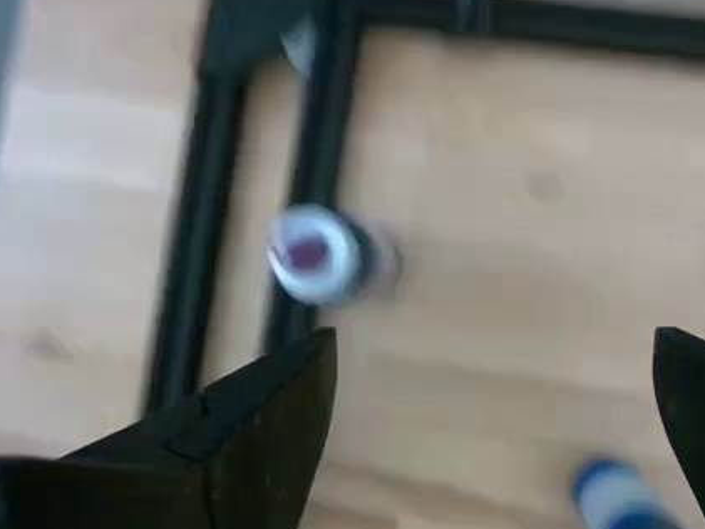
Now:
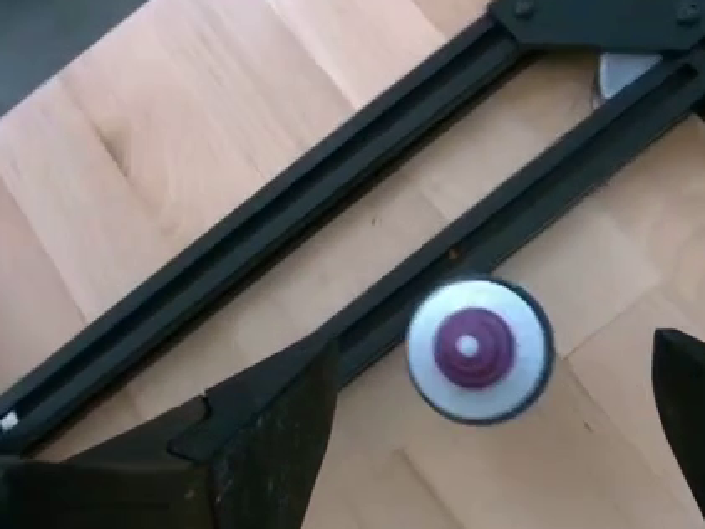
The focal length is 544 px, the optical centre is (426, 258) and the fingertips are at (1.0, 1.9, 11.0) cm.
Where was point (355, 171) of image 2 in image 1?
[205, 221]
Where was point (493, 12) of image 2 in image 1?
[201, 70]
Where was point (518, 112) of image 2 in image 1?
[268, 115]
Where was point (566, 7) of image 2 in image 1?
[239, 29]
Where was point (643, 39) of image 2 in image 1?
[294, 13]
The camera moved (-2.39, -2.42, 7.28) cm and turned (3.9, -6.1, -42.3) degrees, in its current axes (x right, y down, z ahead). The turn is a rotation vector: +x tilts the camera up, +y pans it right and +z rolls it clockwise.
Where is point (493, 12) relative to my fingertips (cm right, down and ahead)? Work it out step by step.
Same point in image 1: (201, 70)
Lens distortion: small
Corrected for the turn = (201, 70) rotated by (-3.9, 6.1, 42.3) degrees = (427, 34)
Shift in x = 427 - 493 = -66 px
Pixels from centre = 427 - 426 = 1 px
Depth = (focal length * move right - pixels from centre * move ahead) / shift = (544 * (-2.39) - 1 * 7.28) / (-66) = (-1300.16 - 7.28) / (-66) = -1307.44 / (-66) = 19.8 cm
Right of the camera = (x - centre x) * depth / focal length = (493 - 426) * 19.8 / 544 = 2.4 cm
Down from the camera = (y - centre y) * depth / focal length = (12 - 258) * 19.8 / 544 = -9.0 cm
Offset = (right, down, depth) - fingertips = (2.4, -9.0, 19.8) - (1.0, 1.9, 11.0) = (1.4, -10.9, 8.8) cm
Between the fingers? no
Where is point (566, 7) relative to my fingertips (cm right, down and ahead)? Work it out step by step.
Same point in image 1: (239, 29)
Lens distortion: small
Corrected for the turn = (239, 29) rotated by (-3.9, 6.1, 42.3) degrees = (480, 28)
Shift in x = 480 - 566 = -86 px
Pixels from centre = 480 - 426 = 54 px
Depth = (focal length * move right - pixels from centre * move ahead) / shift = (544 * (-2.39) - 54 * 7.28) / (-86) = (-1300.16 - 393.12) / (-86) = -1693.28 / (-86) = 19.7 cm
Right of the camera = (x - centre x) * depth / focal length = (566 - 426) * 19.7 / 544 = 5.1 cm
Down from the camera = (y - centre y) * depth / focal length = (7 - 258) * 19.7 / 544 = -9.1 cm
Offset = (right, down, depth) - fingertips = (5.1, -9.1, 19.7) - (1.0, 1.9, 11.0) = (4.1, -11.0, 8.7) cm
Between the fingers? no
